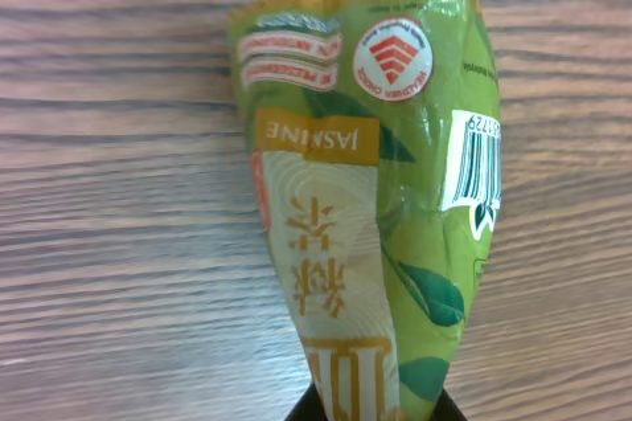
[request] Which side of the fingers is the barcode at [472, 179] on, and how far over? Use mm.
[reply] For the barcode at [472, 179]: 17 mm right.
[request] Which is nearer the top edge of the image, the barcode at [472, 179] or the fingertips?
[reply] The barcode at [472, 179] is nearer the top of the image than the fingertips.
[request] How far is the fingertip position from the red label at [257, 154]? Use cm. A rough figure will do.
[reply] The gap is 6 cm.
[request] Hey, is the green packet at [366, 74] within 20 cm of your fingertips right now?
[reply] Yep.
